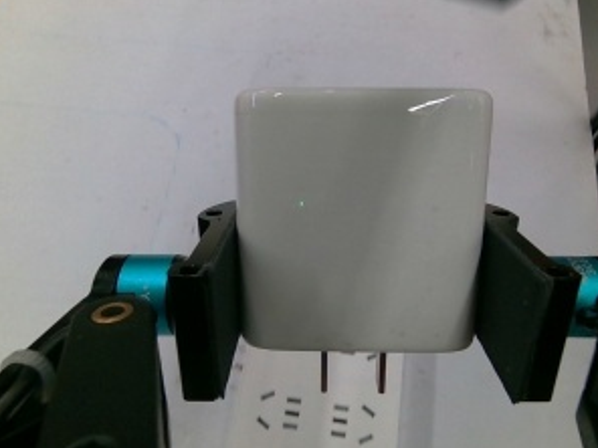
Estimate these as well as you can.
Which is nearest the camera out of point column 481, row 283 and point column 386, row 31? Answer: point column 481, row 283
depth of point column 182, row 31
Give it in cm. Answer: 39.4 cm
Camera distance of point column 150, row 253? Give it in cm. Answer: 30.7 cm
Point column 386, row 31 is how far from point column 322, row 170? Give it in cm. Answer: 35.1 cm
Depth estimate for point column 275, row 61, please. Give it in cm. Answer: 37.5 cm
